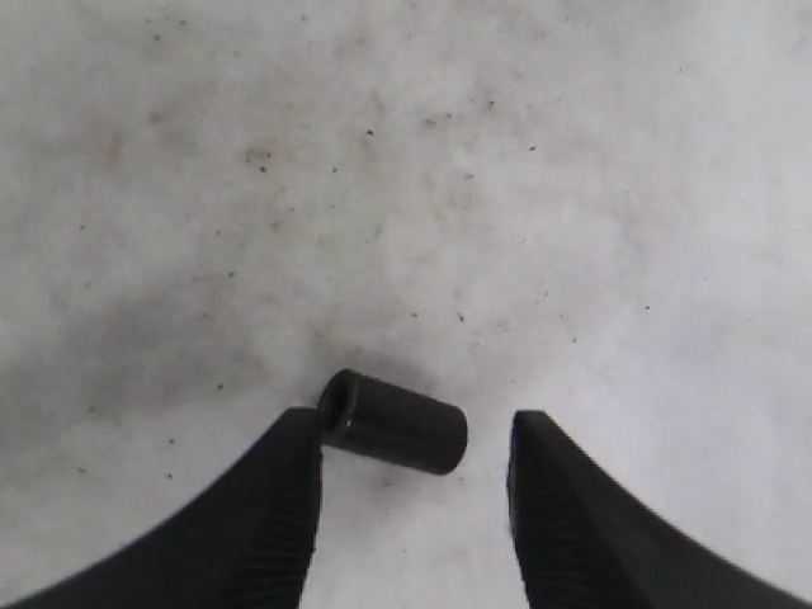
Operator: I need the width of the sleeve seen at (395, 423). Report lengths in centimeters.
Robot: About 1.7 cm.
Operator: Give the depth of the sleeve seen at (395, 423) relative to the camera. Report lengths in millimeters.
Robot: About 144 mm.
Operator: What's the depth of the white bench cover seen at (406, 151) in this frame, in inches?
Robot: About 6.4 in.
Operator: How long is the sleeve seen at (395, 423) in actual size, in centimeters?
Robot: About 3.7 cm.
